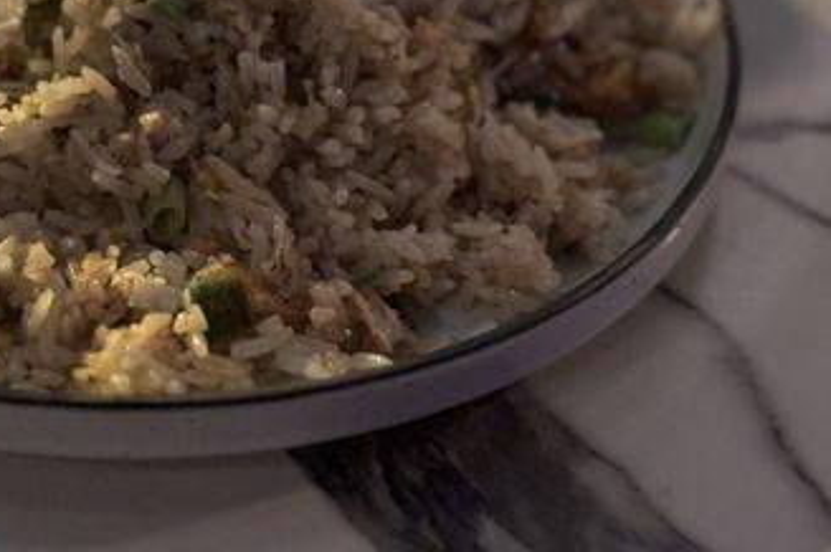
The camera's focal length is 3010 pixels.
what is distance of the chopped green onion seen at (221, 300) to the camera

594mm

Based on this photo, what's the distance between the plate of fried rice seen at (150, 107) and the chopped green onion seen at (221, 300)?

51mm

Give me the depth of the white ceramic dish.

571mm

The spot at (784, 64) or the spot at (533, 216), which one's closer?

the spot at (533, 216)

